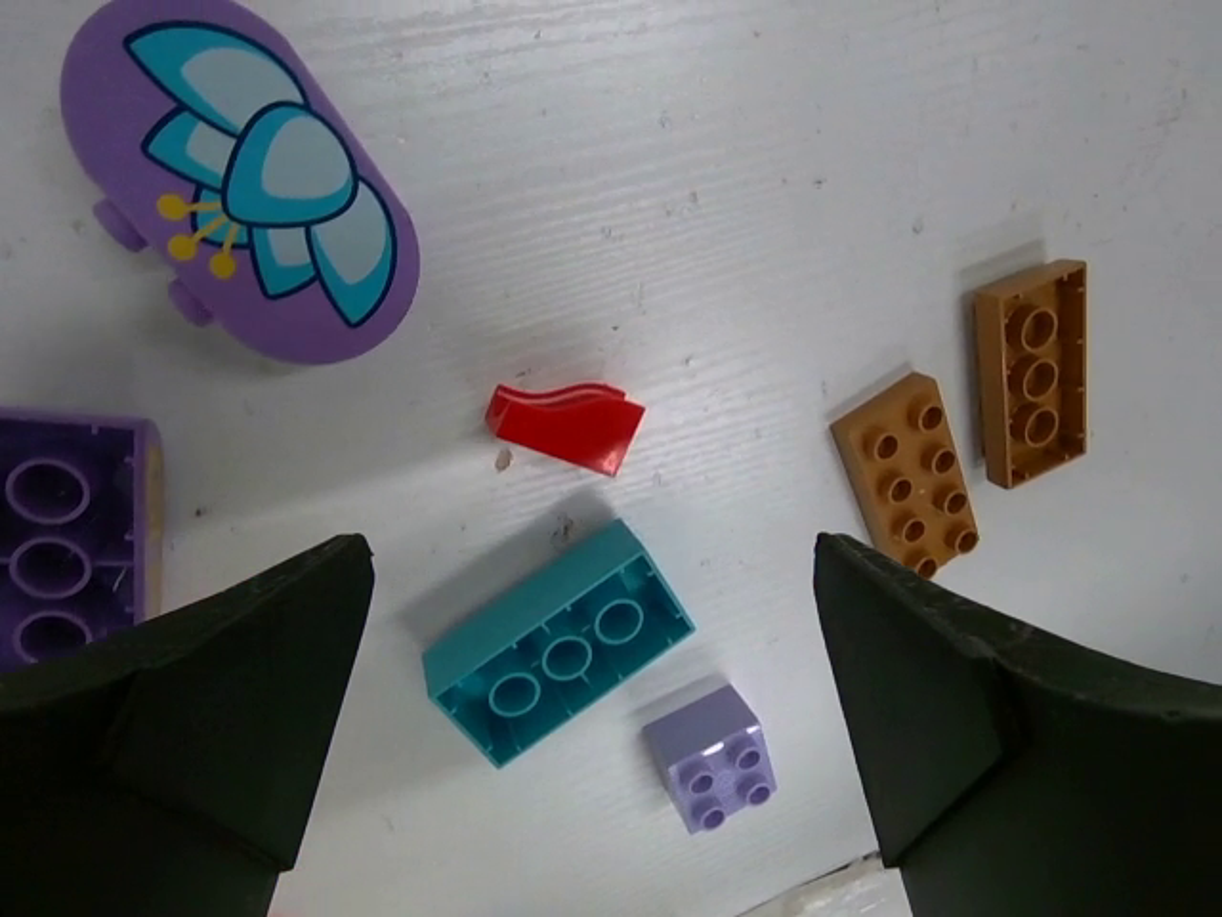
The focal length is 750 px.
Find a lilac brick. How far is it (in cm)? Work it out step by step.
Location: (713, 757)
Edges: (686, 705), (740, 810)
Span in the image = sqrt((740 - 686)^2 + (810 - 705)^2) = 118 px
Actual span ≈ 3.7 cm
Distance = focal length * actual span / span in the image = 750 * 3.7 / 118 = 23.5 cm
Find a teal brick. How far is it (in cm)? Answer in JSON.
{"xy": [558, 640], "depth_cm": 18.7}
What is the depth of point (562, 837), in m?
0.24
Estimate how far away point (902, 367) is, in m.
0.22
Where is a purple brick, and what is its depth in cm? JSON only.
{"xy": [67, 535], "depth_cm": 14.3}
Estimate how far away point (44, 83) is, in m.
0.14
